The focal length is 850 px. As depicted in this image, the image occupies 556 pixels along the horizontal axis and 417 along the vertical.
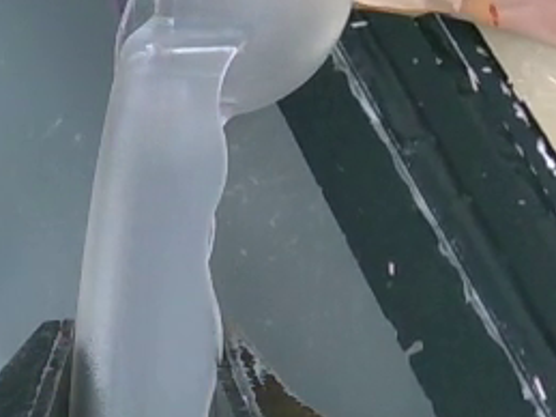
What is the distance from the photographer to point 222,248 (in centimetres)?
50.8

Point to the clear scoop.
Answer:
(144, 198)

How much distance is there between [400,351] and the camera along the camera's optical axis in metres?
0.437

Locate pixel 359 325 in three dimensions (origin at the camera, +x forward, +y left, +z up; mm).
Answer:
(451, -42, -61)

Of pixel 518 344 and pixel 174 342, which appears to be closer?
pixel 174 342

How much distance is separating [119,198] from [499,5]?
256 mm

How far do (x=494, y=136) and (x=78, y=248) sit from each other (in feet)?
1.035

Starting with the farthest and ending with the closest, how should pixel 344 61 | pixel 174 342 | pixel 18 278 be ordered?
pixel 18 278
pixel 344 61
pixel 174 342

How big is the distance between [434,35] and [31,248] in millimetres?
363

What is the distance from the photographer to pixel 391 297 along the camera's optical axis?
1.433 ft

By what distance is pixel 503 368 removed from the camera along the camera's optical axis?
40.4 centimetres

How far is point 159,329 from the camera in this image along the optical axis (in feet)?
0.412

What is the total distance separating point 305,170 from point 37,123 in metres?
0.252

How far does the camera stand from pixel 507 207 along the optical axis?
1.312ft

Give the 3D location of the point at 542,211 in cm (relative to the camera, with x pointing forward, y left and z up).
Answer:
(39.2, -11.5, -0.2)

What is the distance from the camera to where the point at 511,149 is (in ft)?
1.308

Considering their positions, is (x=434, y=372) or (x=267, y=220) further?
(x=267, y=220)

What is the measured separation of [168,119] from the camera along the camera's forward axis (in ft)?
0.486
